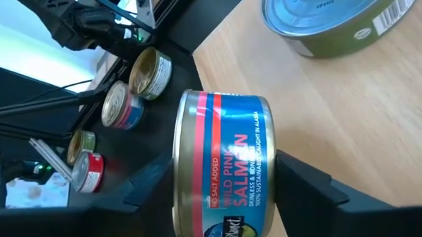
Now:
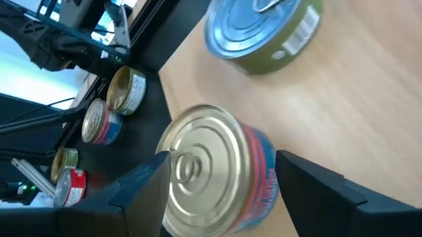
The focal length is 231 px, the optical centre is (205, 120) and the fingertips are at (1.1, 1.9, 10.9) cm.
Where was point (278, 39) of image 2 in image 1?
[368, 13]
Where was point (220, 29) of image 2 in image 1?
[282, 1]
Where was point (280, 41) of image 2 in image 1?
[371, 16]
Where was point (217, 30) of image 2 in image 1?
[278, 2]
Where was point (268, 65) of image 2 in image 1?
[344, 46]
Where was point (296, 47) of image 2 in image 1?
[386, 25]
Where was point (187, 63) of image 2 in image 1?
[230, 43]
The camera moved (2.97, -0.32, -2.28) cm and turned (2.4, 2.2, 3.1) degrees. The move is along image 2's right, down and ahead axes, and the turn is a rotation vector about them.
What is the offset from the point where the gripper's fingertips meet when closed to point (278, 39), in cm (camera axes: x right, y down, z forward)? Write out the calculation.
Match in image 1: (368, 13)
Lens distortion: small
Without the rotation = (368, 13) rotated by (-2.4, -2.2, -3.1) degrees = (347, 19)
Shift in x = 347 - 278 = 69 px
Pixels from centre = 347 - 205 = 142 px
Depth = (focal length * move right - pixels from centre * move ahead) / shift = (231 * 2.97 - 142 * (-2.28)) / 69 = (686.07 - (-323.76)) / 69 = 1009.83 / 69 = 14.6 cm
Right of the camera = (x - centre x) * depth / focal length = (278 - 205) * 14.6 / 231 = 4.6 cm
Down from the camera = (y - centre y) * depth / focal length = (39 - 120) * 14.6 / 231 = -5.1 cm
From the fingertips = (right, down, depth) - fingertips = (4.6, -5.1, 14.6) - (1.1, 1.9, 10.9) = (3.5, -7.0, 3.7) cm
Is that point where the fingertips would close? no
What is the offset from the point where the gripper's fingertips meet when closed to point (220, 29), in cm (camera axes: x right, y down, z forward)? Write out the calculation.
Match in image 1: (282, 1)
Lens distortion: small
Without the rotation = (282, 1) rotated by (-2.4, -2.2, -3.1) degrees = (265, 11)
Shift in x = 265 - 220 = 45 px
Pixels from centre = 265 - 205 = 60 px
Depth = (focal length * move right - pixels from centre * move ahead) / shift = (231 * 2.97 - 60 * (-2.28)) / 45 = (686.07 - (-136.8)) / 45 = 822.87 / 45 = 18.3 cm
Right of the camera = (x - centre x) * depth / focal length = (220 - 205) * 18.3 / 231 = 1.2 cm
Down from the camera = (y - centre y) * depth / focal length = (29 - 120) * 18.3 / 231 = -7.2 cm
From the fingertips = (right, down, depth) - fingertips = (1.2, -7.2, 18.3) - (1.1, 1.9, 10.9) = (0.1, -9.1, 7.4) cm
Is that point where the fingertips would close? no
